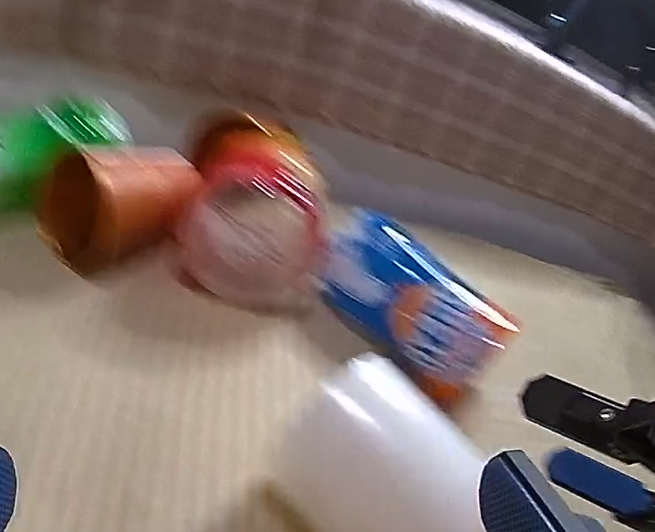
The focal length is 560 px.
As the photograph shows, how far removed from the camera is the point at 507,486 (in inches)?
3.85

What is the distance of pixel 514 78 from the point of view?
0.473 m

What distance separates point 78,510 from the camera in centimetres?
19.9

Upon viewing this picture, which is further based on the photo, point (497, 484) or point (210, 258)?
point (210, 258)

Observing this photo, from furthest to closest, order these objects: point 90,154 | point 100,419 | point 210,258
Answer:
point 210,258
point 90,154
point 100,419

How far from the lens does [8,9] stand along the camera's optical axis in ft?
1.189

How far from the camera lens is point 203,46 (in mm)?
418

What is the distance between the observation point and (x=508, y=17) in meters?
1.211

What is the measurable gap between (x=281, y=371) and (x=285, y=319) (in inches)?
1.79

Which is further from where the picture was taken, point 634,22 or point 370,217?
point 634,22

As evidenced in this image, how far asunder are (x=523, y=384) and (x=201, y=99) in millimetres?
339

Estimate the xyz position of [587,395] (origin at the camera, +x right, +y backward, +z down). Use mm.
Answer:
(97, -188, 46)

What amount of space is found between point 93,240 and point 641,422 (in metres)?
0.306

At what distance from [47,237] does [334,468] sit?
0.744 ft

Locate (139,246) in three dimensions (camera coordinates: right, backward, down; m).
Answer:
(-0.115, -0.333, -0.013)

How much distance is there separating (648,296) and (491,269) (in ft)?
1.136

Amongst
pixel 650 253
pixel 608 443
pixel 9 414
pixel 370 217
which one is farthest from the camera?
pixel 650 253

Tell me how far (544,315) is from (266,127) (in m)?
0.296

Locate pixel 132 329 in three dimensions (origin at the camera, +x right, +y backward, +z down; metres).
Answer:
(-0.106, -0.292, 0.035)

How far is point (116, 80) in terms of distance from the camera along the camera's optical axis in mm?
422

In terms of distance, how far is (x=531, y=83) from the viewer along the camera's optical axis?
1.571 feet

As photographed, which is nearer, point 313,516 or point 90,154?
point 313,516

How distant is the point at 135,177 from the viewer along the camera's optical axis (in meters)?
0.306
